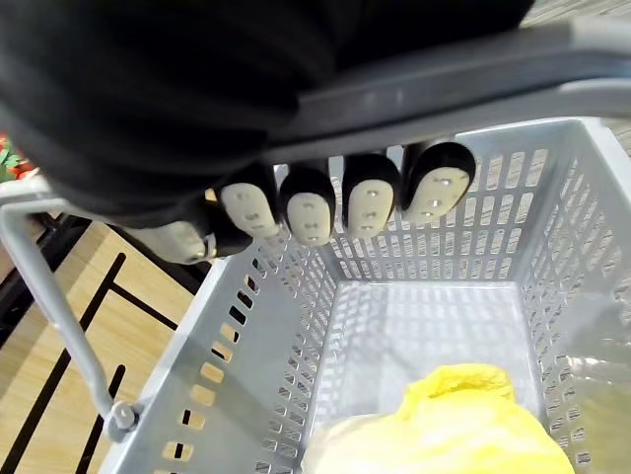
the spot at pixel x=320, y=349 to the spot at pixel x=348, y=106 dist (cm) = 33
farther item, the spot at pixel x=320, y=349 vs the spot at pixel x=253, y=399 = spot at pixel x=320, y=349
the spot at pixel x=588, y=166 camera distance (cm) = 19
the spot at pixel x=340, y=305 compared to the spot at pixel x=348, y=106, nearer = spot at pixel x=348, y=106
